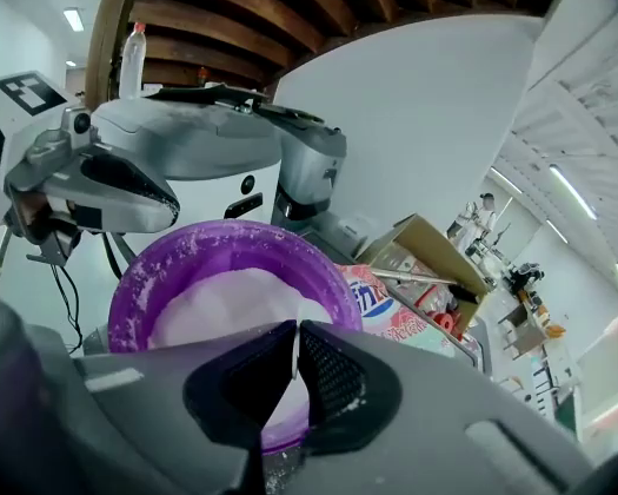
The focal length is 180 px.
1. What's the depth of the point at (x=221, y=323) in this frame?
About 15.3 centimetres from the camera.
2. Is it more than 42 centimetres from the camera to the powder @ (x=233, y=298)? Return a boolean.
false
3. Can you see whether the point at (x=324, y=90) or the point at (x=217, y=150) is farther from the camera?
The point at (x=324, y=90) is the more distant one.
4. What's the depth to the point at (x=155, y=268)?
11.0 centimetres or so.
